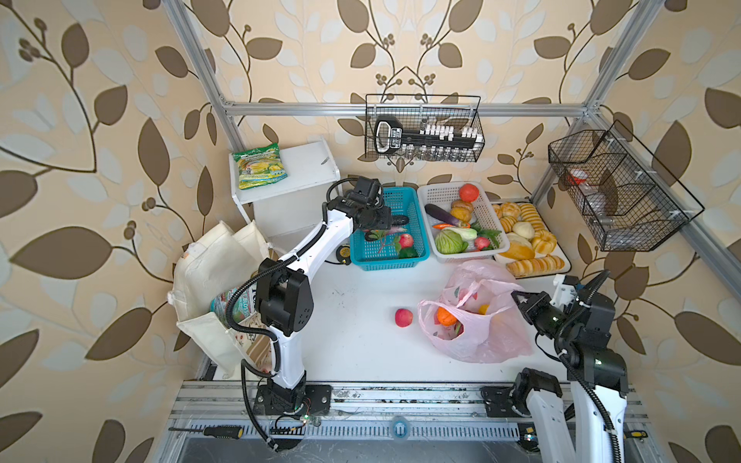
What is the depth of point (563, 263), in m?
1.00
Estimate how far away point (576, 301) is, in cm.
54.3
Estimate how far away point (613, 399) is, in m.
0.45
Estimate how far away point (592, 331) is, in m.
0.51
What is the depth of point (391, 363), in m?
0.83
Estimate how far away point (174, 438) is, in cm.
70.1
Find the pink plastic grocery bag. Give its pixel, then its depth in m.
(477, 317), 0.694 m
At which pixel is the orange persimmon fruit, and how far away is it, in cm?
(446, 320), 83.5 cm
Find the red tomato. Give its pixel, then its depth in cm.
(468, 192), 111.2 cm
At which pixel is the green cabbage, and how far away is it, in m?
(446, 242), 0.977 m
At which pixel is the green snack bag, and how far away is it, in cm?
(259, 166), 80.9 cm
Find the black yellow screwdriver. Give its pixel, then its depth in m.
(219, 431), 0.693 m
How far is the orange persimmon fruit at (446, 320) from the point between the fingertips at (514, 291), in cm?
21.2
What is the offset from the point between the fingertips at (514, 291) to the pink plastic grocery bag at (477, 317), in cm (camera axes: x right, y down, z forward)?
-10.8, 5.5, -3.8
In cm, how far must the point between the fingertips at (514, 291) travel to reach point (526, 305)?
10.6
